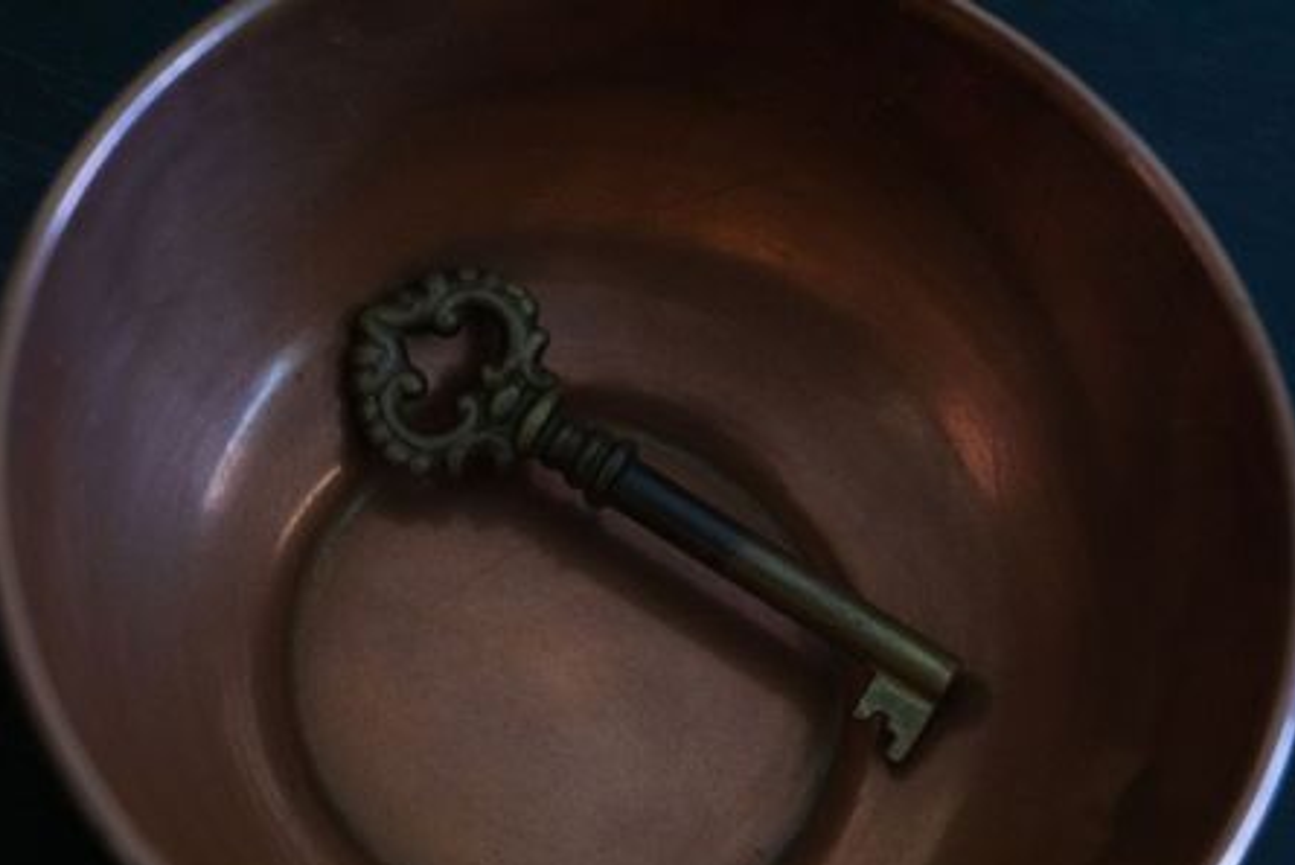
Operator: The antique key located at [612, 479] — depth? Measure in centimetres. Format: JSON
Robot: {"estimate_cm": 31.7}
